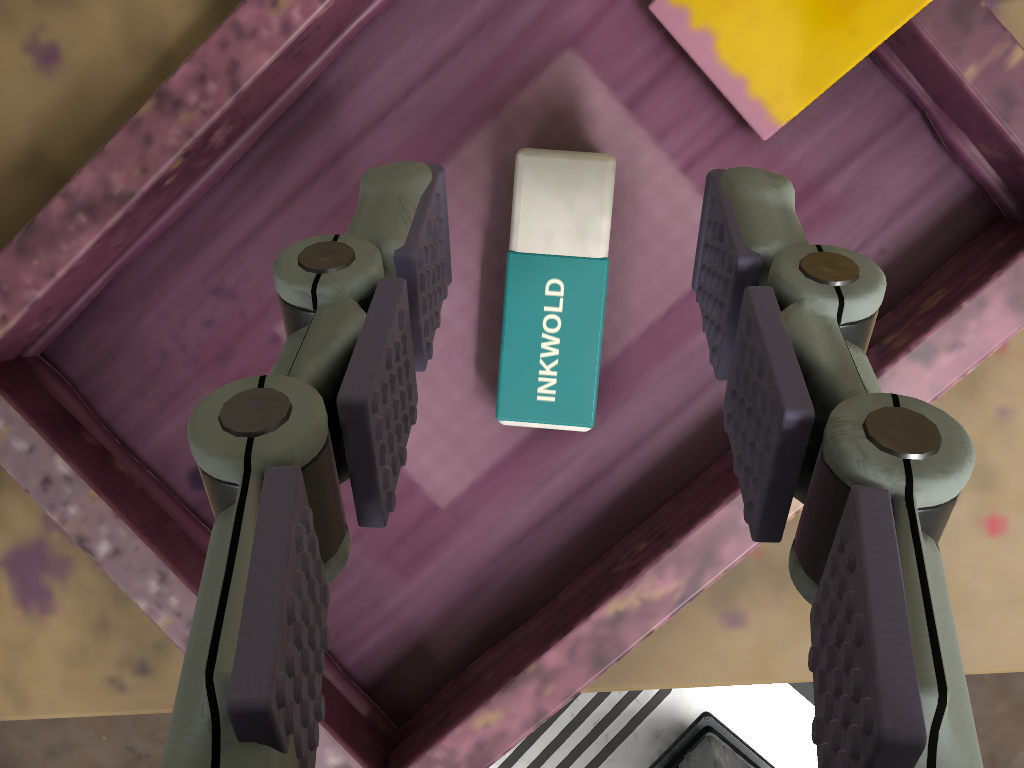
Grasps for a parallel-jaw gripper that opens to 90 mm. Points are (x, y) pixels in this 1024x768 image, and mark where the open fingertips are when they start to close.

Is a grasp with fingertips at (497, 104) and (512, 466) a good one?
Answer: Yes

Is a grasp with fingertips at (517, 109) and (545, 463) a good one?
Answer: Yes

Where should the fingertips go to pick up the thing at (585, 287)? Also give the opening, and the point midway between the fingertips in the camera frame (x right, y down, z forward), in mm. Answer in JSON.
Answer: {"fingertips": [[458, 285], [654, 294]], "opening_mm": 46, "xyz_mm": [10, -22, 209]}

